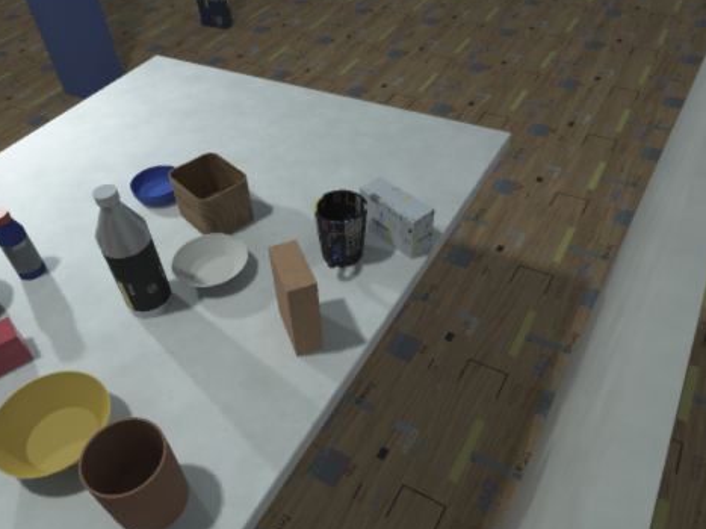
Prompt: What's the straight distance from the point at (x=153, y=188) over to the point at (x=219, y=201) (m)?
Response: Approximately 0.213 metres.

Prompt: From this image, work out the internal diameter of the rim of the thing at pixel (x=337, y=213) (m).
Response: Approximately 0.069 metres.

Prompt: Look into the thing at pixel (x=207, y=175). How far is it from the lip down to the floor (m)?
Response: Approximately 0.077 metres.

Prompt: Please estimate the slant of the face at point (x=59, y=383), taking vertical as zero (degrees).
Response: Approximately 32 degrees.

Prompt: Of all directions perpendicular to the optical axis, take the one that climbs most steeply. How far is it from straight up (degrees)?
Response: Approximately 43 degrees.

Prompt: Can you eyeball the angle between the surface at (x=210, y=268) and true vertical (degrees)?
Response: Approximately 90 degrees.

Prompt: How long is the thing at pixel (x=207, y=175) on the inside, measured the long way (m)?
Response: Approximately 0.111 metres.

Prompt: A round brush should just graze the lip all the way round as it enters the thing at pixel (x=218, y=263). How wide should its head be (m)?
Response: Approximately 0.113 metres.

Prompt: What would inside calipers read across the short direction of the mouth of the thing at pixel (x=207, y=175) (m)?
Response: Approximately 0.088 metres.

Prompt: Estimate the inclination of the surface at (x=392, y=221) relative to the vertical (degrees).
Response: Approximately 0 degrees.

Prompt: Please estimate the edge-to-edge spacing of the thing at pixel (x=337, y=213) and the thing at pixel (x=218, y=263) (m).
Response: Approximately 0.110 metres.

